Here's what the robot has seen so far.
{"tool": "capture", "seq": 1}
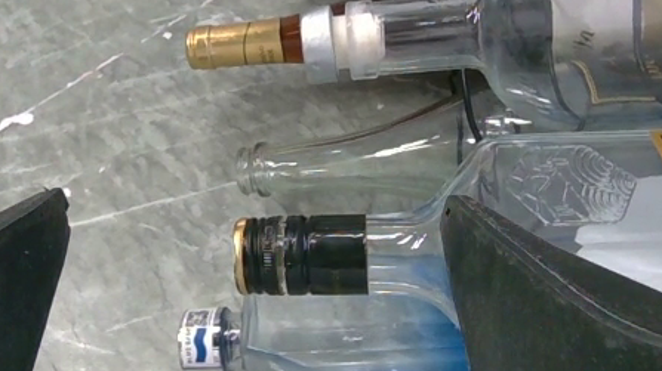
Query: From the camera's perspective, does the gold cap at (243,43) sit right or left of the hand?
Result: Left
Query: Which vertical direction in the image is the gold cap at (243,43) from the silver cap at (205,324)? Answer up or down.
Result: Up
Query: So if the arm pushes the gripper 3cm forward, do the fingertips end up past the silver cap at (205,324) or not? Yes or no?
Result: No
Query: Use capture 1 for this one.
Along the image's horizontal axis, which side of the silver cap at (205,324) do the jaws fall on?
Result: Right
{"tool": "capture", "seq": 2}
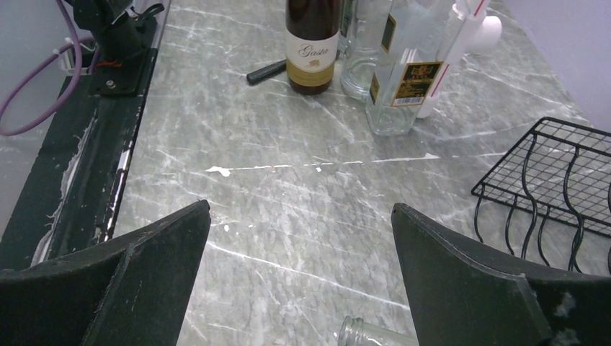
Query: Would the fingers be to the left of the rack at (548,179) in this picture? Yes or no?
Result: Yes
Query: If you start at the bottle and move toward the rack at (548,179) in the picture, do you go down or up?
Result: Down
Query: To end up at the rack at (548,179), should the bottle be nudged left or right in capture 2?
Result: Right
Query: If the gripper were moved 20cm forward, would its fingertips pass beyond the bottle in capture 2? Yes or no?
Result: No
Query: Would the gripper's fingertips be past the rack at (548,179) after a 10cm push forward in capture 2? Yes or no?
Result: No
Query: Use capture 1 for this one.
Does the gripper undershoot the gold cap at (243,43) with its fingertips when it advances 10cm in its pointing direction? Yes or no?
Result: Yes
